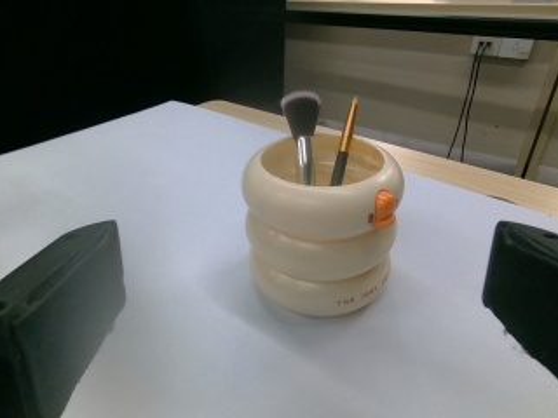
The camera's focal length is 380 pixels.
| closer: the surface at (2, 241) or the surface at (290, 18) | The surface at (2, 241) |
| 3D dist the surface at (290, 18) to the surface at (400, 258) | 118.0 cm |
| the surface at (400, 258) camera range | 30.9 cm |
